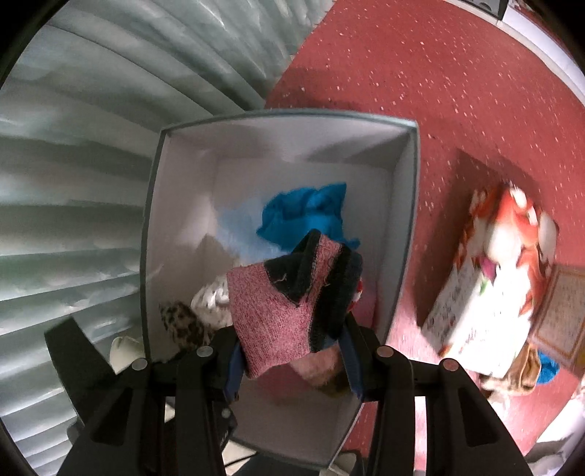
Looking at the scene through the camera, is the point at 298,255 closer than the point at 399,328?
Yes

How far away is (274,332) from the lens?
93 mm

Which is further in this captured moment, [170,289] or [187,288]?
[187,288]

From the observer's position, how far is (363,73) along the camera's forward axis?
18.9cm

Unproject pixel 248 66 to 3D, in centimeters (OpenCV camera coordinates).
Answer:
(-15.5, -61.0, 55.9)

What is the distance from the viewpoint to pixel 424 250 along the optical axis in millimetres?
186

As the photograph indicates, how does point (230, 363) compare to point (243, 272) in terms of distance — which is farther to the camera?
point (243, 272)

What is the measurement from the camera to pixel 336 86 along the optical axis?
20.0 cm

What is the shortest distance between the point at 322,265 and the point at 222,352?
0.06 m

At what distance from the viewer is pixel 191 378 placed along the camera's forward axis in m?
0.06

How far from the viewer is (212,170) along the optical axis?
241 millimetres

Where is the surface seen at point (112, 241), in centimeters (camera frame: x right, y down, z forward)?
(-48.7, -2.2, 46.1)

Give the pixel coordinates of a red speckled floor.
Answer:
(438, 73)

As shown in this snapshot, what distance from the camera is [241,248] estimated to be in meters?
0.24

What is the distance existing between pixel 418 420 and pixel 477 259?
21.2cm

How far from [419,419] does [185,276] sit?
33.1 cm

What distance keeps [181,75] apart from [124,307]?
76.6 cm

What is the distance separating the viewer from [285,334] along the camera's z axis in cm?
9.4
